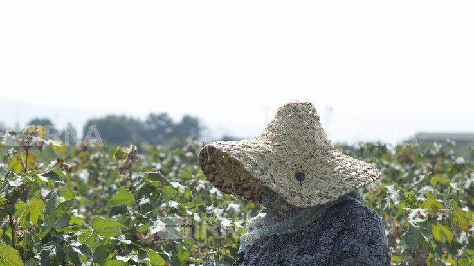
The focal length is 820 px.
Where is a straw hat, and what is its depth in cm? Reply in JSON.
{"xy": [285, 162], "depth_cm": 236.2}
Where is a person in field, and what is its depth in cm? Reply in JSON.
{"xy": [294, 217], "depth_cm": 235.3}
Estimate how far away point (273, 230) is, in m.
2.389
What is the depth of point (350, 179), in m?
2.332
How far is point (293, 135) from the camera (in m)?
2.388
